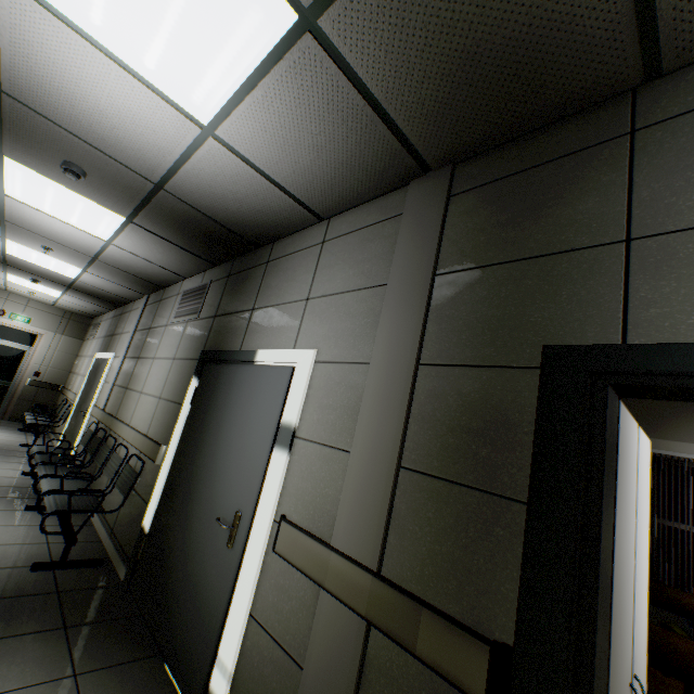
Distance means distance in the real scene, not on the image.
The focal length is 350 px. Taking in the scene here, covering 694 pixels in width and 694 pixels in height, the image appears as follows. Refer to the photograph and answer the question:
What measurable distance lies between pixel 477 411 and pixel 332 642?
46.3 inches

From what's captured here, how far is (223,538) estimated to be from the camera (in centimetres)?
228

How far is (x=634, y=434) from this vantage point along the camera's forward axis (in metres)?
1.79

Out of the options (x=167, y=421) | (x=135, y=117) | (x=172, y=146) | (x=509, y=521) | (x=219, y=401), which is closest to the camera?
(x=509, y=521)

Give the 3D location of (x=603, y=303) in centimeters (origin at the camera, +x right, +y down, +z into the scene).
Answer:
(92, -16, 124)

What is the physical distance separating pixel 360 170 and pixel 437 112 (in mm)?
604

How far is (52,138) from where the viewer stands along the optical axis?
2.57 meters

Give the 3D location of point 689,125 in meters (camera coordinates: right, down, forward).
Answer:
(1.22, -0.79, 1.24)

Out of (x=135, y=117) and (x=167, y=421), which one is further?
(x=167, y=421)

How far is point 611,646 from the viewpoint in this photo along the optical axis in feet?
4.22

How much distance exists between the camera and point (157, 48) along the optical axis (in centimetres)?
170

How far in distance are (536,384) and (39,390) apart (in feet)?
41.8

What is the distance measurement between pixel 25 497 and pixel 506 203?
6.28 m

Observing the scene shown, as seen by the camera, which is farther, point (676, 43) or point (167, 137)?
point (167, 137)

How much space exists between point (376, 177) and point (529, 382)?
158 centimetres

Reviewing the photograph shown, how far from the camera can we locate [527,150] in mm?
1679

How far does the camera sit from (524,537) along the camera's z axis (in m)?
1.15

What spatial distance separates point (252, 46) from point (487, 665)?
2.58 m

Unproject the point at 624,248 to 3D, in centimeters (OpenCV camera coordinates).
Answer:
(100, -35, 125)

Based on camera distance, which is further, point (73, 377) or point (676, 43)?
point (73, 377)

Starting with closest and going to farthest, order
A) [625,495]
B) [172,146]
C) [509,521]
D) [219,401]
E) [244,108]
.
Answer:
[509,521], [625,495], [244,108], [172,146], [219,401]

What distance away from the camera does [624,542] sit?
59.6 inches

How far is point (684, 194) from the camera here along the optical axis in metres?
1.18
